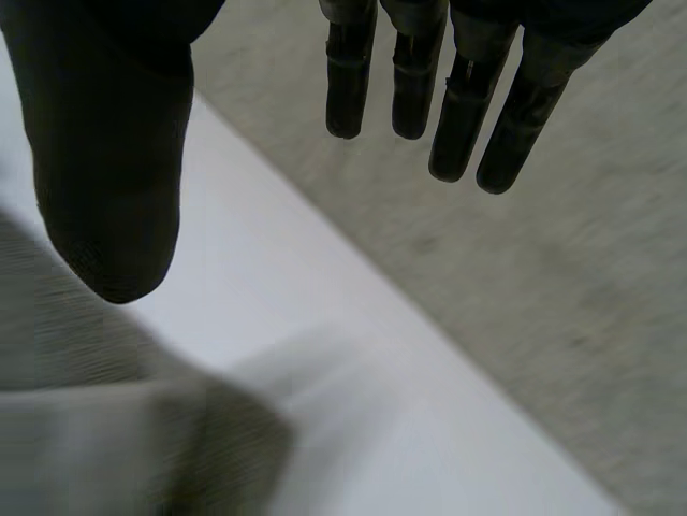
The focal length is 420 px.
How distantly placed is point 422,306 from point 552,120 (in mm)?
263

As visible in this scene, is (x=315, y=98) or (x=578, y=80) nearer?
(x=578, y=80)

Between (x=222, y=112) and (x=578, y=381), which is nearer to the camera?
(x=578, y=381)

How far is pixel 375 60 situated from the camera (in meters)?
0.55

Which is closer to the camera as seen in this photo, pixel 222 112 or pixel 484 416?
pixel 484 416

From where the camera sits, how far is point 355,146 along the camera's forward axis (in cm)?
57.7

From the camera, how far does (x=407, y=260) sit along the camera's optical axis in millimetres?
555

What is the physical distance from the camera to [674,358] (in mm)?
423

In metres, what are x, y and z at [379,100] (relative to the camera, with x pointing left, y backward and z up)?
(-0.052, -0.553, 0.201)

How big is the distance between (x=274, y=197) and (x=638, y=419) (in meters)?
0.49

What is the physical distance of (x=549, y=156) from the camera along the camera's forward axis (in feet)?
1.51

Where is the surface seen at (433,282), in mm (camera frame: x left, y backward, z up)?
(-119, -540, -35)

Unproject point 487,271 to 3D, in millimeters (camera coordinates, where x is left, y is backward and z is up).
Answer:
(-177, -505, -20)

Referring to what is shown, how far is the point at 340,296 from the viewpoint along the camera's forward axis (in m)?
0.47

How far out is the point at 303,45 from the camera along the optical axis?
0.60 m

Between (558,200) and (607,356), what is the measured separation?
0.577 feet

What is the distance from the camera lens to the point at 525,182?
475mm

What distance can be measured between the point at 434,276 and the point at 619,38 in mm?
316

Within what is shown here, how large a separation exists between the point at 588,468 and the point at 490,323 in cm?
19.0

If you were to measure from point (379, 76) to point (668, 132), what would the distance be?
1.061 feet

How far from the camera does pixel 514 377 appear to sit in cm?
50.2
